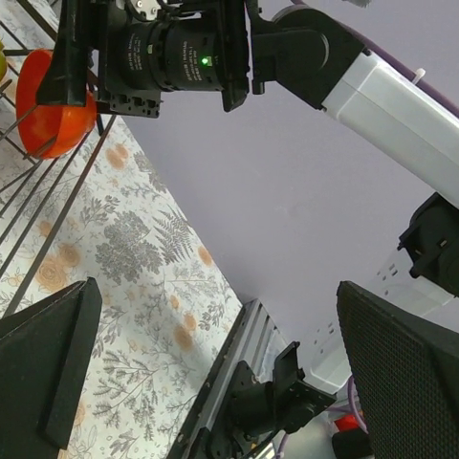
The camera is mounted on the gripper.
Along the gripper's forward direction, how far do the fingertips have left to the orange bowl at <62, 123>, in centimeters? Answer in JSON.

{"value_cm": 26.2}

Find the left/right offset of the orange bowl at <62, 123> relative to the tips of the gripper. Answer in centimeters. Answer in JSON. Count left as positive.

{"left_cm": 15.5}

